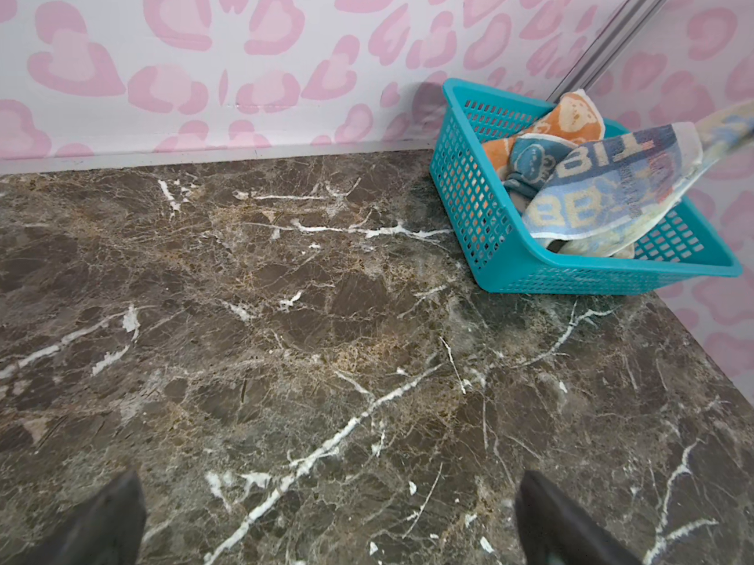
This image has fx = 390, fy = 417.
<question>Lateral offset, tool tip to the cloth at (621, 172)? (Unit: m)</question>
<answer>Close to 0.291 m to the right.</answer>
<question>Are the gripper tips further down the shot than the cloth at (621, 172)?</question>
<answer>Yes.</answer>
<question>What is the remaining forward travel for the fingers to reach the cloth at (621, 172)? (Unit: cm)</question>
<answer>About 31.1 cm along the axis.</answer>
